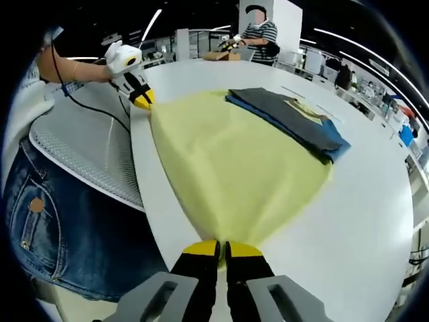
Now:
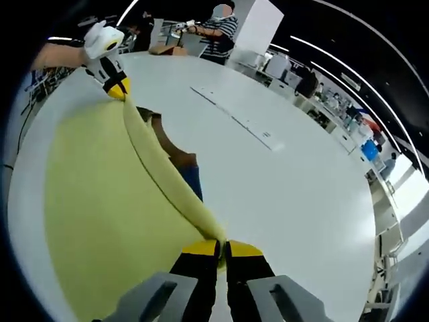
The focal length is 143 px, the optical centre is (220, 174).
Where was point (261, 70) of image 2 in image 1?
[300, 68]
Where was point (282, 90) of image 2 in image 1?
[324, 85]
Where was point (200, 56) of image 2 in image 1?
[251, 60]
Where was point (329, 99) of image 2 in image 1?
[365, 89]
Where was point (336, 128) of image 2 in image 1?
[375, 117]
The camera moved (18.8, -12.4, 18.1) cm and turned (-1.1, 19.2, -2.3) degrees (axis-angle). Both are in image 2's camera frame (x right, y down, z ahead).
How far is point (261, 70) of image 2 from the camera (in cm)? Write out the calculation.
Match in image 1: (300, 68)
Lens distortion: too large to triangulate
Depth ≈ 183.9 cm
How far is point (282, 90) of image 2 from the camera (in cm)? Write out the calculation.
Match in image 1: (324, 85)
Lens distortion: too large to triangulate
Depth ≈ 169.2 cm
